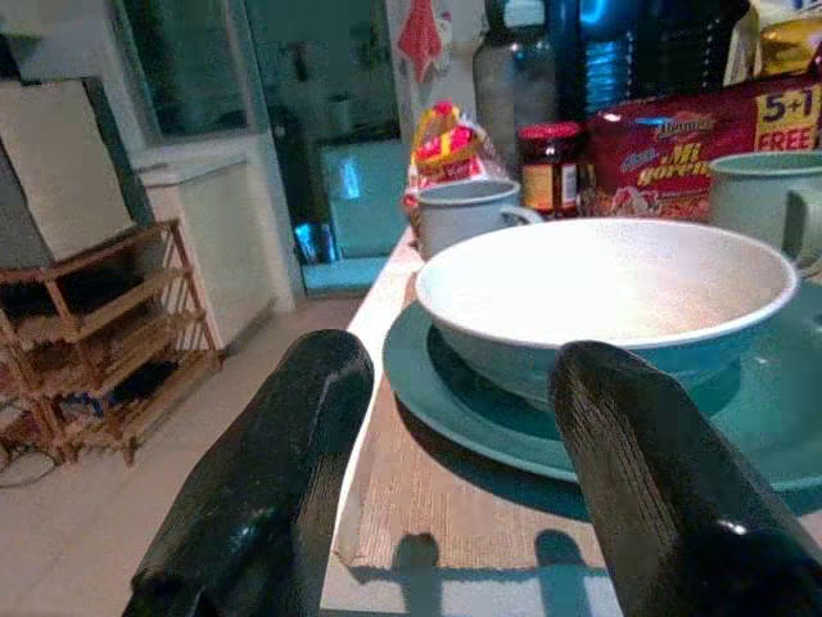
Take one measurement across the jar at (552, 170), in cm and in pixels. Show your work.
Physical span ≈ 5.4 cm
Endpoints: (522, 170), (577, 170)
Span in the image = 577 − 522 = 55 px
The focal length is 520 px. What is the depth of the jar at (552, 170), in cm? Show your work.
Depth = focal length × physical span / span in the image = 520 × 5.4 / 55 = 51.1 cm
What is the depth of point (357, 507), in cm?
20.7
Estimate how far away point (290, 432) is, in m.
0.067
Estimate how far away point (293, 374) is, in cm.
8.0
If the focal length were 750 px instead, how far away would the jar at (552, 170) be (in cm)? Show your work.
Depth = focal length × physical span / span in the image = 750 × 5.4 / 55 = 73.6 cm
